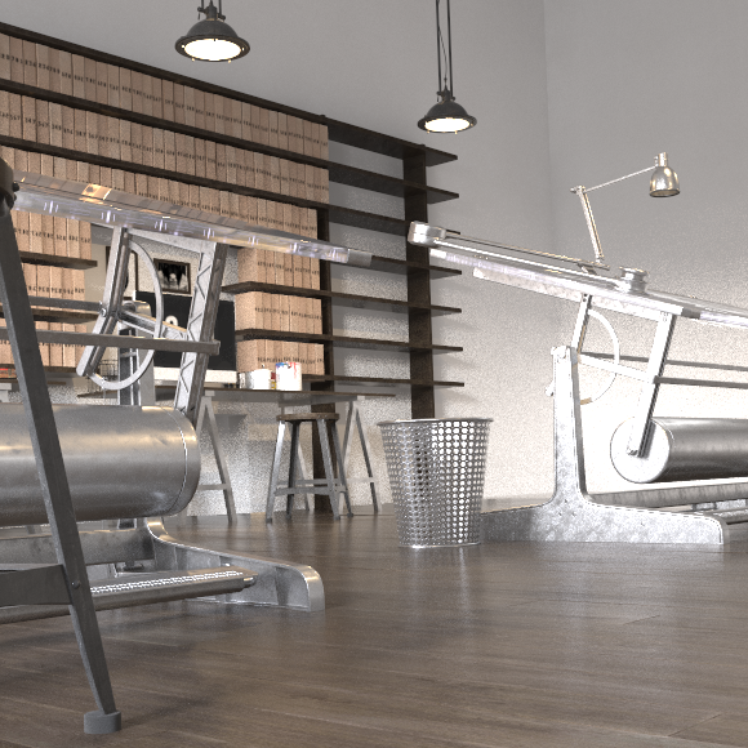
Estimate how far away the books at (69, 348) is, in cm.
573.6
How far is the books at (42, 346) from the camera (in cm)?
562.6
